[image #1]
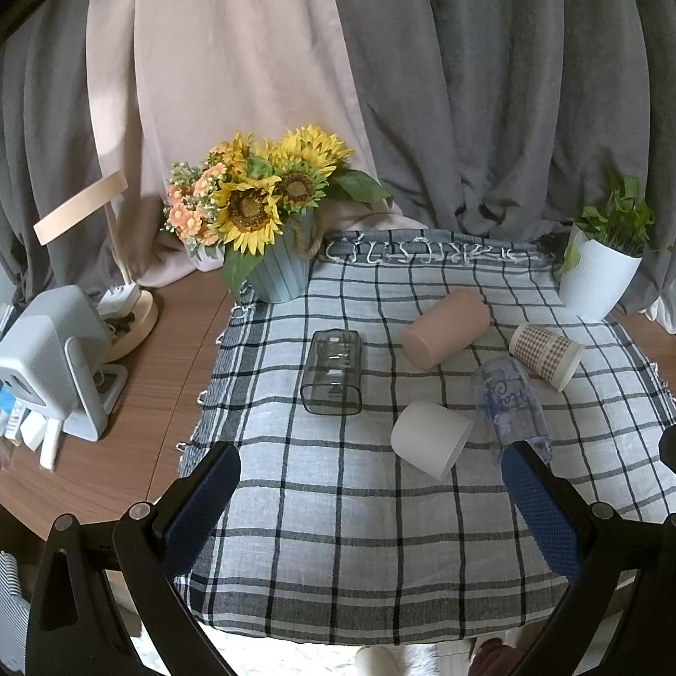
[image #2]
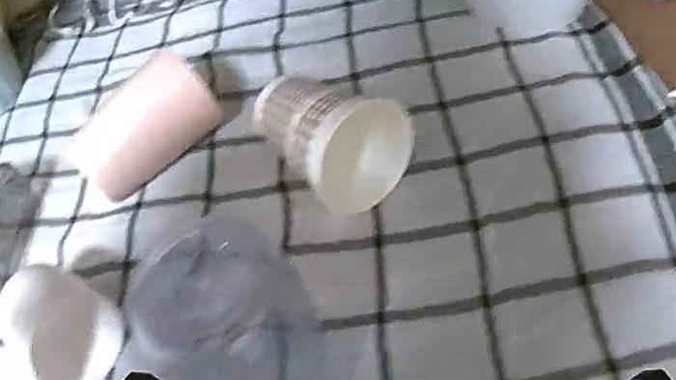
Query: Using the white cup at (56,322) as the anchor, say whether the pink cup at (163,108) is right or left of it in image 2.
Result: right
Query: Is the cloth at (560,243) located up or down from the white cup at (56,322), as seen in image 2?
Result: up
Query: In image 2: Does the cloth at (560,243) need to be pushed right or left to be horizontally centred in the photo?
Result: left
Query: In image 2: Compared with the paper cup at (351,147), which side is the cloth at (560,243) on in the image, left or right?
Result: right
